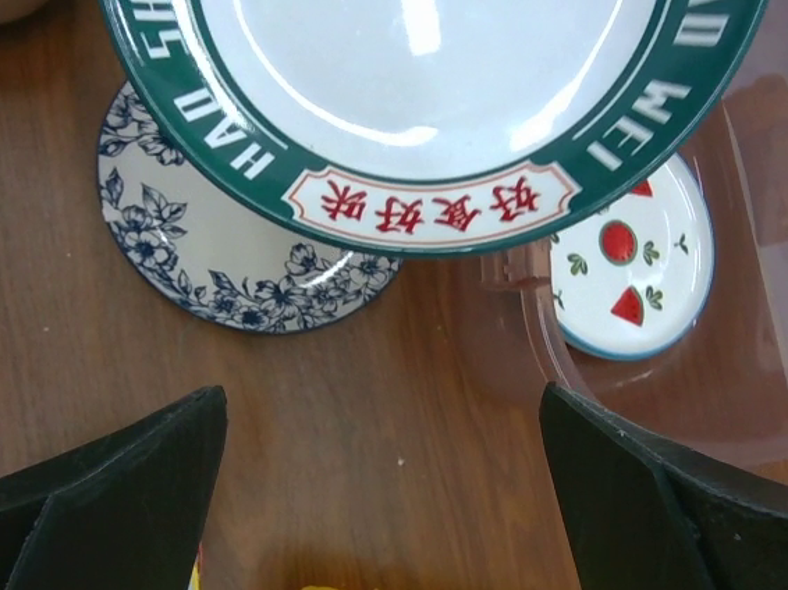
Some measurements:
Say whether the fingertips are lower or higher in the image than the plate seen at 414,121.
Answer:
The fingertips are lower in the image.
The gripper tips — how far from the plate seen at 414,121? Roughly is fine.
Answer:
Distance from the fingertips to the plate seen at 414,121: 9 centimetres.
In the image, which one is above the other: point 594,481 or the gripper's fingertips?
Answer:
In the image, the gripper's fingertips are above point 594,481.
